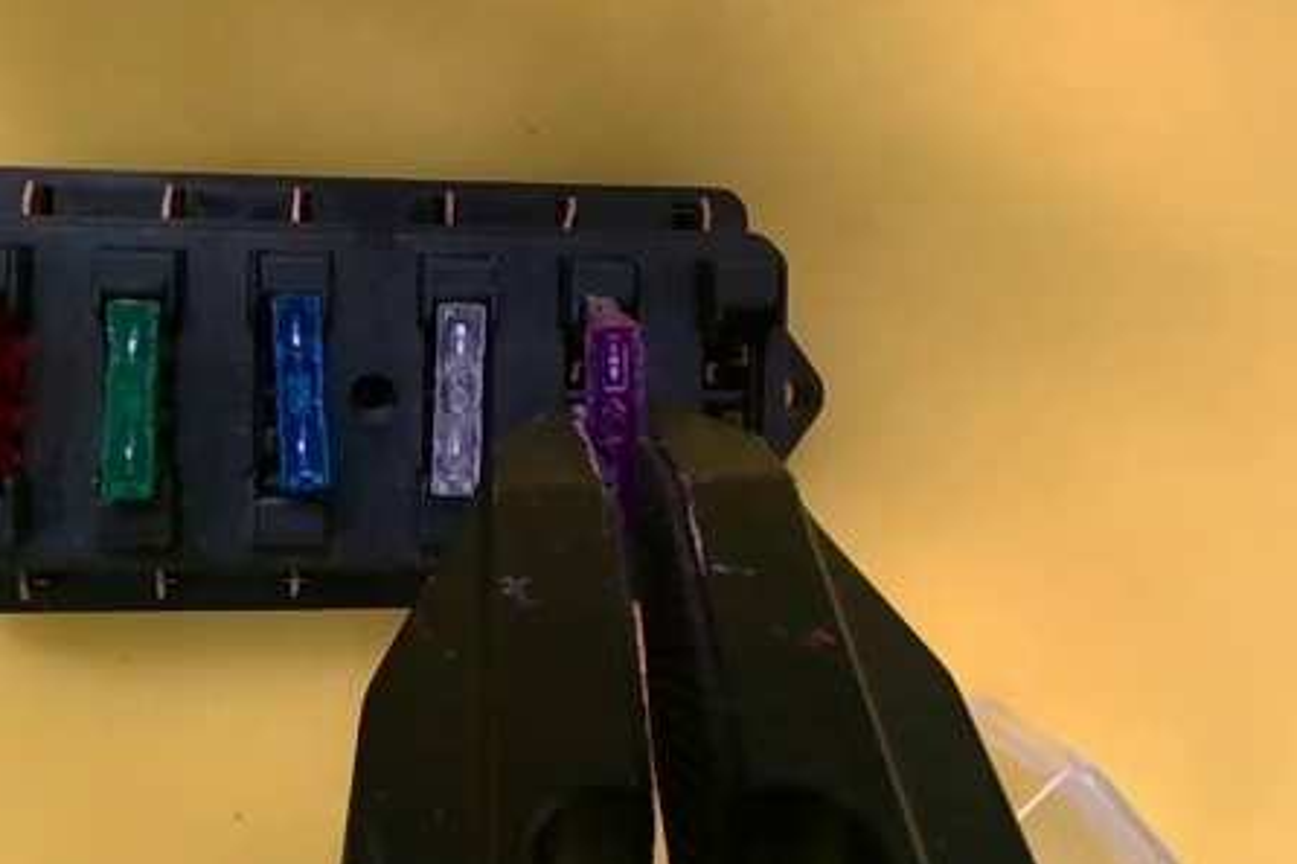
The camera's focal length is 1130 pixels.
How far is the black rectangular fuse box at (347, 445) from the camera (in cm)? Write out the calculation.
Actual size ≈ 4.8 cm
Endpoints: (347, 181), (347, 606)
Apparent size = 606 − 181 = 425 px
Depth = focal length × actual size / apparent size = 1130 × 4.8 / 425 = 12.8 cm
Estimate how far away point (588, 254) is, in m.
0.12
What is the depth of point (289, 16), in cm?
14.2
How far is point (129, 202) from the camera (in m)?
0.13
